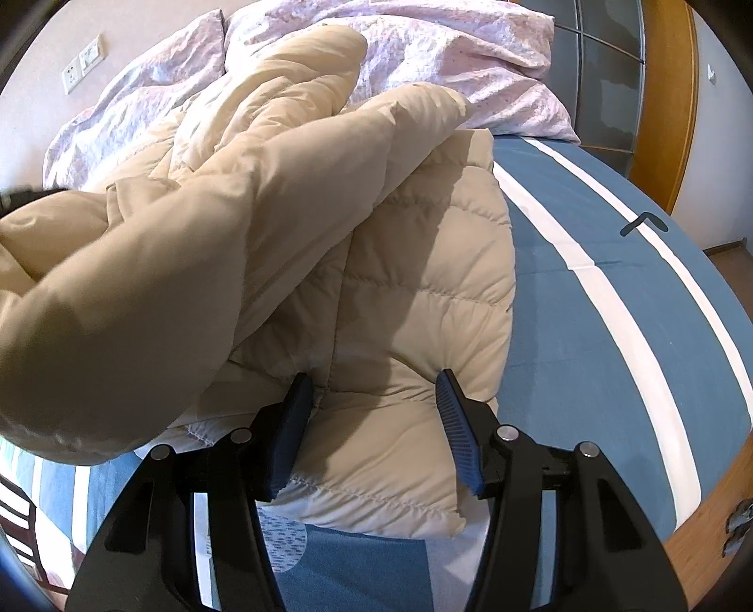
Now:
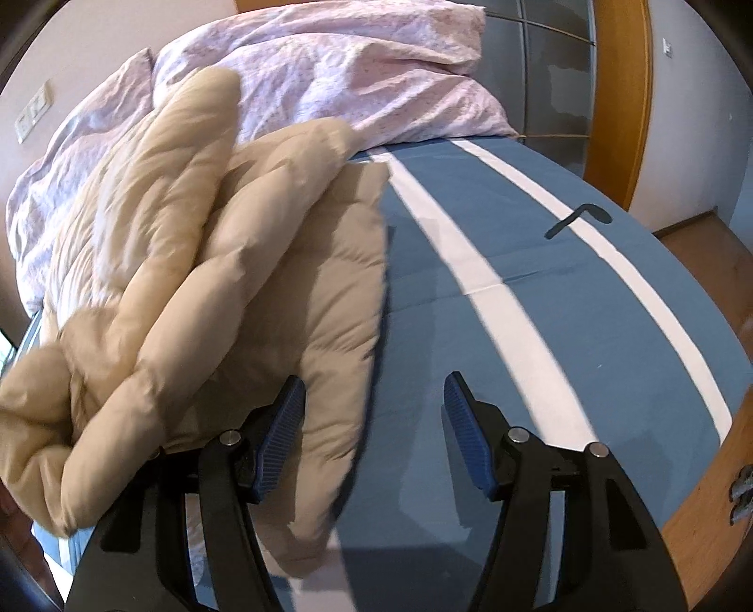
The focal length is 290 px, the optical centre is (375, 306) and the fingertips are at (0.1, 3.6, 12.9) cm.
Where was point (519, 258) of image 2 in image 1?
[603, 248]
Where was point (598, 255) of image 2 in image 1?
[661, 257]
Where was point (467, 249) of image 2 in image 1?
[562, 234]
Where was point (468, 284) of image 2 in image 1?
[569, 262]
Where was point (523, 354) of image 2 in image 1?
[622, 329]
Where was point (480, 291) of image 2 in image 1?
[580, 269]
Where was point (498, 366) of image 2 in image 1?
[605, 337]
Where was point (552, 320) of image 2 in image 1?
[636, 304]
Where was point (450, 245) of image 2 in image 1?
[548, 229]
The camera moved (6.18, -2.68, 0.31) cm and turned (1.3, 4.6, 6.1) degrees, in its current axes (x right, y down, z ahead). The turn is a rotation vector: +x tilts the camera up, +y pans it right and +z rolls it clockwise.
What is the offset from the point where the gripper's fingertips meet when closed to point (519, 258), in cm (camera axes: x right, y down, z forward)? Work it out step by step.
In image 1: (603, 248)
Lens distortion: too large to triangulate
Estimated depth: about 19.4 cm
Right of the camera: about 10.7 cm
Down from the camera: about -3.6 cm
Offset = (right, down, depth) - fingertips = (10.7, -3.6, 19.4) - (0.1, 3.6, 12.9) = (10.6, -7.2, 6.5) cm
Would the fingertips close on that exact spot? no
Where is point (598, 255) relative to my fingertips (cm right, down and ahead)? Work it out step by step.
In image 1: (661, 257)
Lens distortion: too large to triangulate
Estimated depth: about 18.4 cm
Right of the camera: about 18.3 cm
Down from the camera: about -4.1 cm
Offset = (right, down, depth) - fingertips = (18.3, -4.1, 18.4) - (0.1, 3.6, 12.9) = (18.2, -7.7, 5.5) cm
Would the fingertips close on that exact spot? no
